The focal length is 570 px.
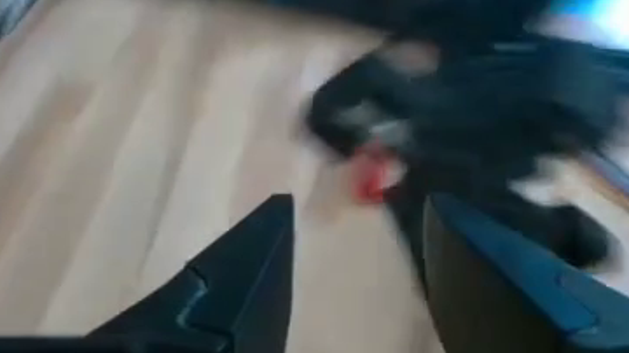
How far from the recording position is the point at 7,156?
40.9 cm

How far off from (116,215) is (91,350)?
0.384 meters

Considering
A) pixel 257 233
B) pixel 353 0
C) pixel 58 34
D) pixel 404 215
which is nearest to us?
pixel 257 233

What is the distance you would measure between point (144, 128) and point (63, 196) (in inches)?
3.41

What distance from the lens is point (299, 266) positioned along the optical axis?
0.407 m

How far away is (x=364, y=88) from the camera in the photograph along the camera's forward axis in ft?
0.828

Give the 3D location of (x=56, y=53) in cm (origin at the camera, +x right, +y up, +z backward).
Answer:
(-22.4, 10.7, -48.9)

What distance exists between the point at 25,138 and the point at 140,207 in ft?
0.345

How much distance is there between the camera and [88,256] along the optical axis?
37.5cm

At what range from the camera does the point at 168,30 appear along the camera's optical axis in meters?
0.545

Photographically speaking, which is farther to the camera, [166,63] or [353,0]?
[353,0]

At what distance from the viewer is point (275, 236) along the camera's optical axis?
8.6cm

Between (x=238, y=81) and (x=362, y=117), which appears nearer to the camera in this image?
(x=362, y=117)

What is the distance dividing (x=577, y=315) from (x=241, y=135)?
0.426 m

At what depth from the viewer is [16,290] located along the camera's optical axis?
34.9 centimetres

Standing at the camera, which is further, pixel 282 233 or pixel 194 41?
pixel 194 41

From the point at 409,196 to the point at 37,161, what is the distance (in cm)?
28.0

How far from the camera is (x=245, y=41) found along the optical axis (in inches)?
22.18

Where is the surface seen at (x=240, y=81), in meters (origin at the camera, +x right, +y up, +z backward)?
(-0.068, 0.088, -0.521)

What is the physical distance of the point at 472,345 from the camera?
8.5 cm

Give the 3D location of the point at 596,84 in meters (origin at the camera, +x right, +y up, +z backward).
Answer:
(0.134, 0.044, -0.264)

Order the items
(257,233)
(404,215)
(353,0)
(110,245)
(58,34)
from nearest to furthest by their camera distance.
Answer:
(257,233)
(404,215)
(110,245)
(58,34)
(353,0)

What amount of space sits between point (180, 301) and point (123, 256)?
334 mm
